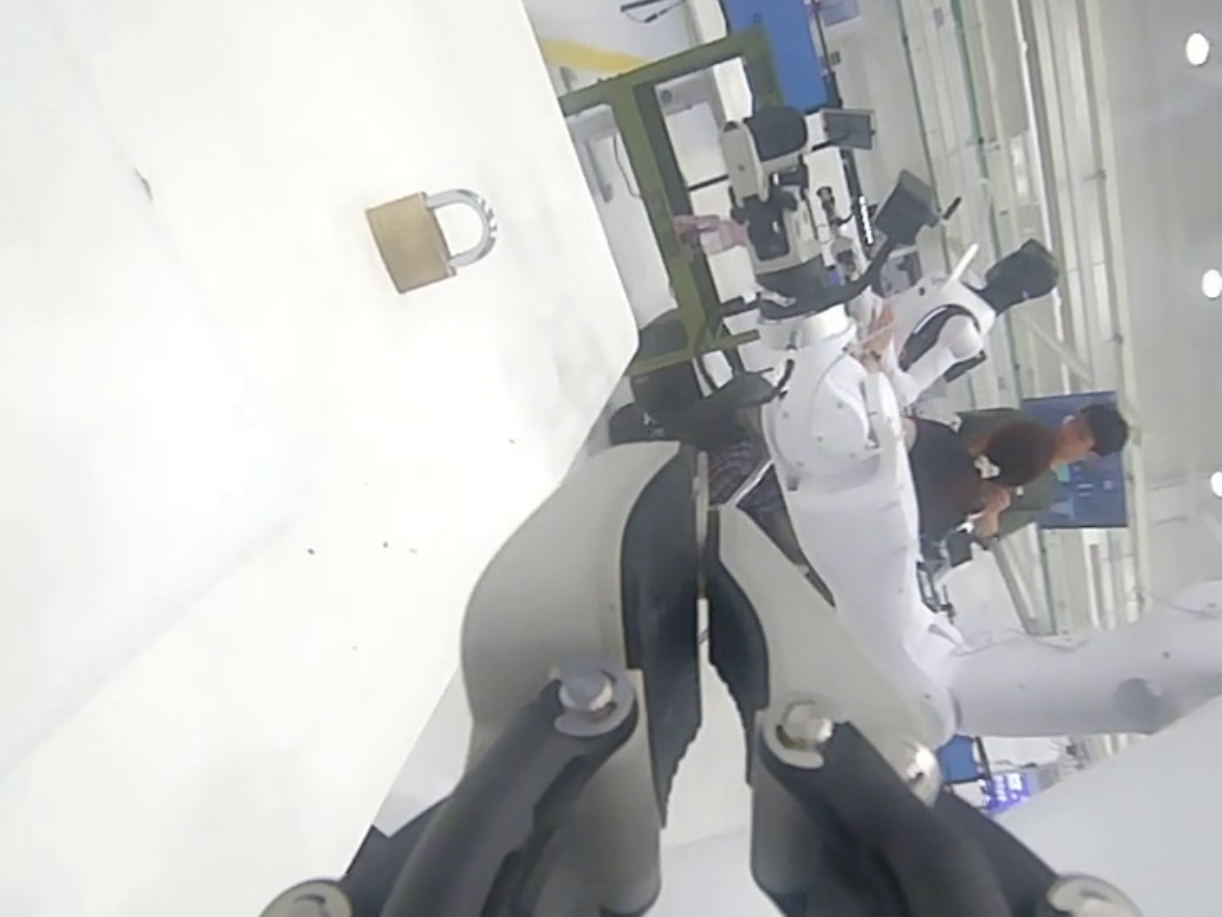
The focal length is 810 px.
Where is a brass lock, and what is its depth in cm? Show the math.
Pixel: (405, 230)
Edges: (423, 194), (450, 275)
Apparent span = √((450 − 423)² + (275 − 194)²) = 85 px
True span ≈ 4.2 cm
Distance = focal length × true span ÷ apparent span = 810 × 4.2 ÷ 85 = 40.0 cm
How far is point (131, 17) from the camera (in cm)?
28.1
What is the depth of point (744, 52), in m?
1.847
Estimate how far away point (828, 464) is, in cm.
64.8
